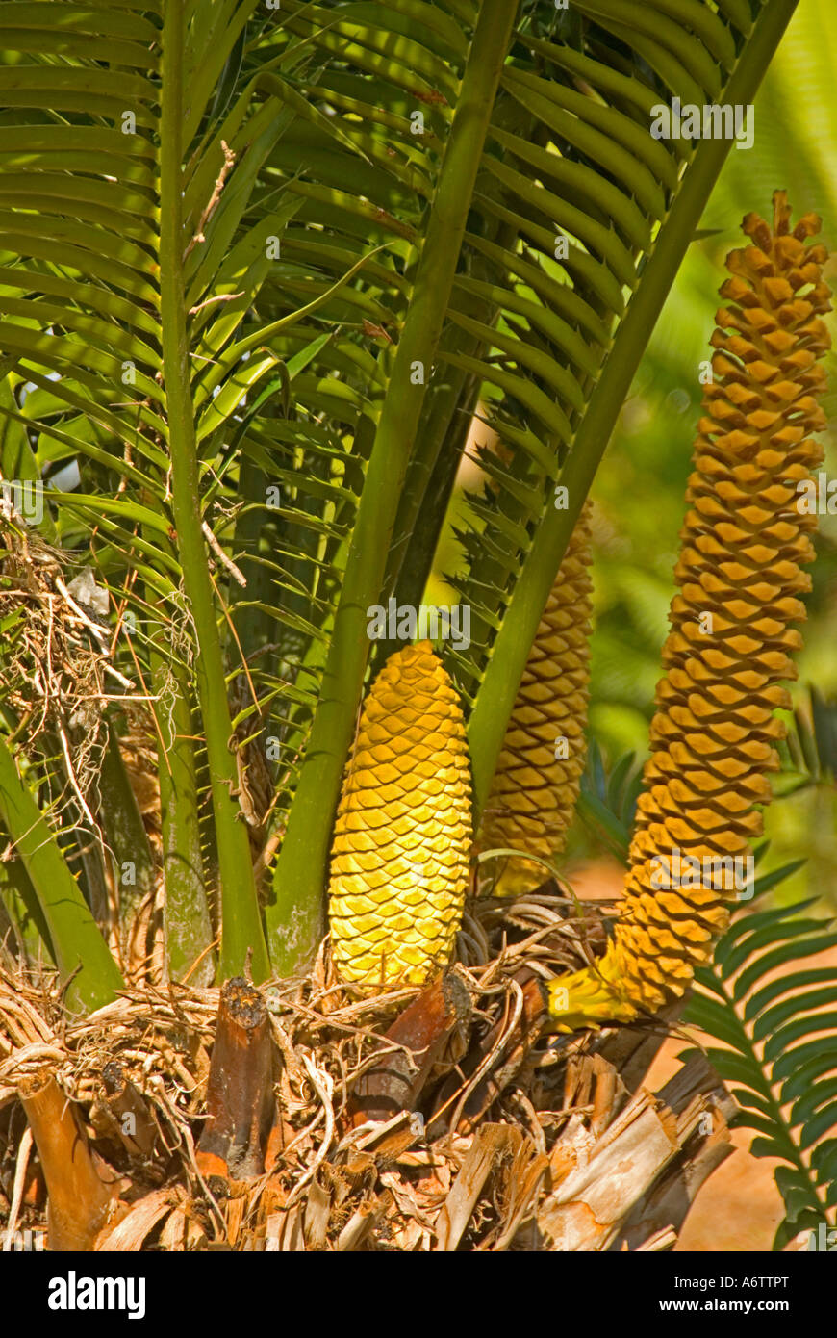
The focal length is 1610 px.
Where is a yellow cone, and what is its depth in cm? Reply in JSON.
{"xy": [724, 627], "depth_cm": 93.4}
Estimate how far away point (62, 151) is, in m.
0.842
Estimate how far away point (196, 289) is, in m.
0.882
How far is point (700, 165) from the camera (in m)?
0.936
